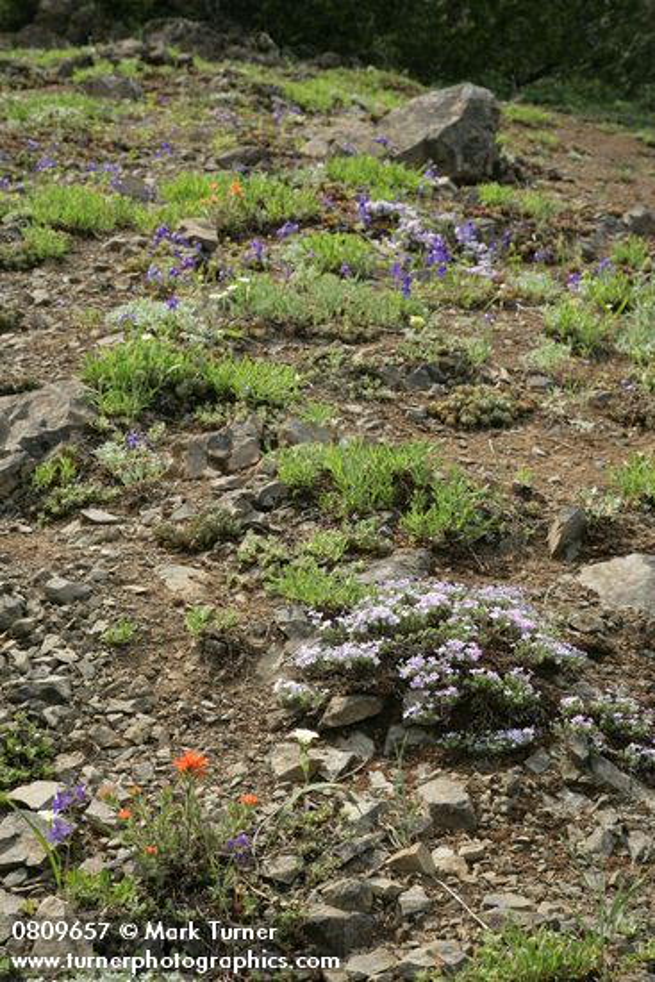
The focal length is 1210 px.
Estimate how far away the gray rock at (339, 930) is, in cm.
418.0
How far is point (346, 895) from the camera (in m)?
4.273
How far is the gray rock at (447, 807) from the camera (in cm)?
468.0
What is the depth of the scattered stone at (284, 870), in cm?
441.0
